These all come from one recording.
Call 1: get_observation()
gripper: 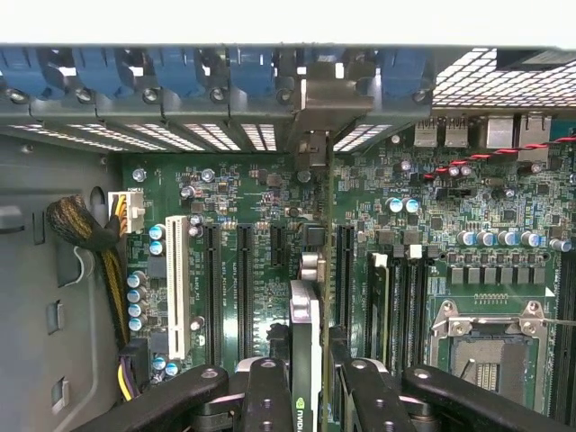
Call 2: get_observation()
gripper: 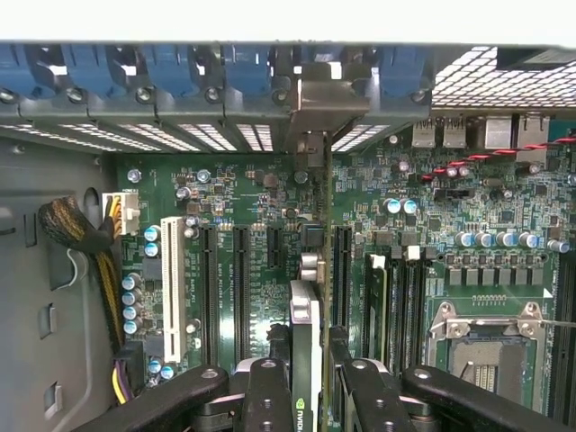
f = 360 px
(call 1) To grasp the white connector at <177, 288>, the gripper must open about 1.3 cm.
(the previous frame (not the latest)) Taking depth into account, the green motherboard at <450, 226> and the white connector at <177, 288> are 17.2 cm apart.
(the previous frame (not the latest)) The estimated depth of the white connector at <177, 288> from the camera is 21.1 cm.
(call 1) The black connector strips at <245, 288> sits 22.2 cm from the camera.
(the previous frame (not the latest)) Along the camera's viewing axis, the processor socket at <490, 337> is 22.5 cm out.
